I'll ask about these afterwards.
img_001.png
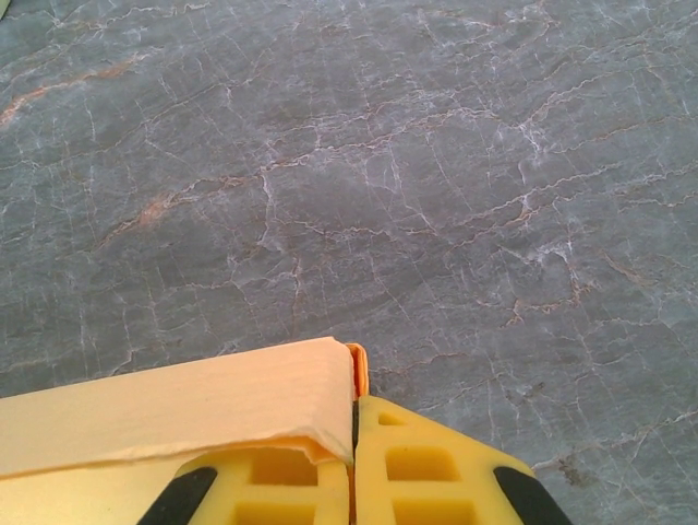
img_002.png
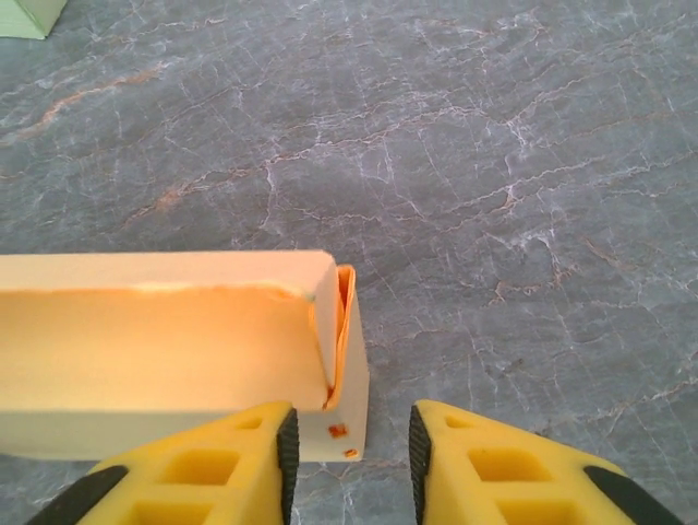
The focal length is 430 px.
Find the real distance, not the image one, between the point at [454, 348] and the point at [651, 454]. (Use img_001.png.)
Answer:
The distance is about 96 mm.
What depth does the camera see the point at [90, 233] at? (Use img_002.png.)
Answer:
That's 246 mm.
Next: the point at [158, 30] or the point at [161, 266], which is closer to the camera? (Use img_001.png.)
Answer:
The closer one is the point at [161, 266].
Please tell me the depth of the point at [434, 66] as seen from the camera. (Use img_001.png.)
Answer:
Roughly 251 mm.
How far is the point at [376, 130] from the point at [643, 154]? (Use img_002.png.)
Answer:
Around 153 mm.
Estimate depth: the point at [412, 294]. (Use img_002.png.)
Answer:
The camera is 220 mm from the point at [412, 294].
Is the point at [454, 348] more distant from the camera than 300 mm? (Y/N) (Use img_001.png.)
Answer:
N
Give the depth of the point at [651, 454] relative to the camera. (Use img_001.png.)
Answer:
186 mm from the camera.
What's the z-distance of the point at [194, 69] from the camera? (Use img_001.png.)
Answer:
Roughly 254 mm.
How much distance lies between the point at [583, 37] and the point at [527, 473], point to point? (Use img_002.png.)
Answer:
It's about 294 mm.
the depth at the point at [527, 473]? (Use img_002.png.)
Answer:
I'd say 69 mm.
